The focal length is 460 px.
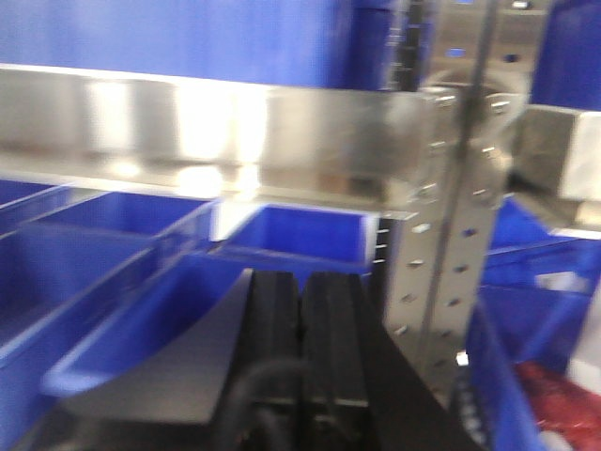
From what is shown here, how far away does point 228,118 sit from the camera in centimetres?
37.8

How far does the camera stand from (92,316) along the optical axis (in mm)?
821

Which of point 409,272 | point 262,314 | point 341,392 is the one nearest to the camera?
point 341,392

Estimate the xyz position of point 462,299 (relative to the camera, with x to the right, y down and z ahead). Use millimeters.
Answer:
(207, 114, 553)

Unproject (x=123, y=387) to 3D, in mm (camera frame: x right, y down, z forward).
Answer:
(-23, 25, 63)

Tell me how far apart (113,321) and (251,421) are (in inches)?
29.47

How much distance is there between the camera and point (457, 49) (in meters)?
0.443

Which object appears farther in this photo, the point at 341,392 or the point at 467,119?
the point at 467,119

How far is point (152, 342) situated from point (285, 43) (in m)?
0.684

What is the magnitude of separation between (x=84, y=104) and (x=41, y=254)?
0.765m

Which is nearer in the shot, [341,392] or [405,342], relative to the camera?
[341,392]

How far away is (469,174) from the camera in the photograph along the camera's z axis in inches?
19.19

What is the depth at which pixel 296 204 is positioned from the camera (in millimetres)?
409

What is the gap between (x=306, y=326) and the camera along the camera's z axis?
3.62 inches

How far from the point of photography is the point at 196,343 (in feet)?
0.263

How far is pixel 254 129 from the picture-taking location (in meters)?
0.379

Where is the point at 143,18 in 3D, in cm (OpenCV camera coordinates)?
(-13.4, -17.0, 42.5)

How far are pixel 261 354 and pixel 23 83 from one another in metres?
0.416

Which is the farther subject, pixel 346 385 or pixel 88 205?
pixel 88 205

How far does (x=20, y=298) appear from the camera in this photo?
1.048 m

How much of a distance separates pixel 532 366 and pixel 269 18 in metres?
0.929

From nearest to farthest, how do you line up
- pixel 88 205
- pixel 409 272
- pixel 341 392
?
pixel 341 392 < pixel 409 272 < pixel 88 205

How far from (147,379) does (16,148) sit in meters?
0.439
